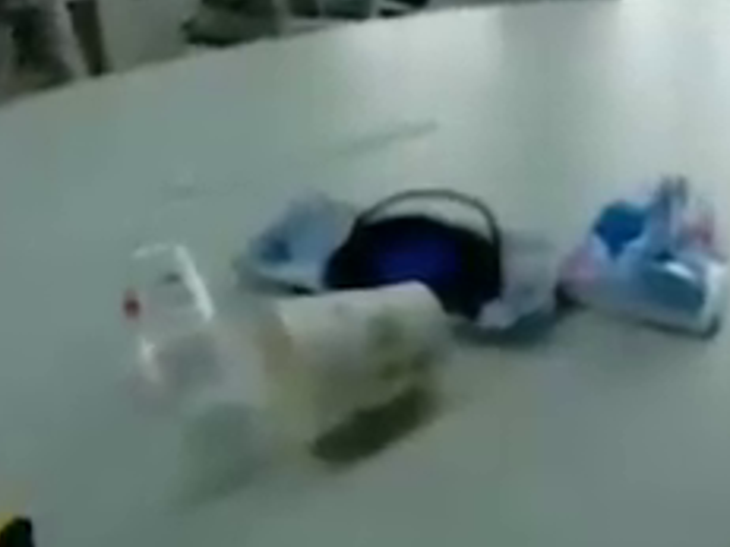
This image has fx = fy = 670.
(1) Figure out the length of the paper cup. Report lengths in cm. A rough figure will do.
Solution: 9
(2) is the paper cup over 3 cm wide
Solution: yes
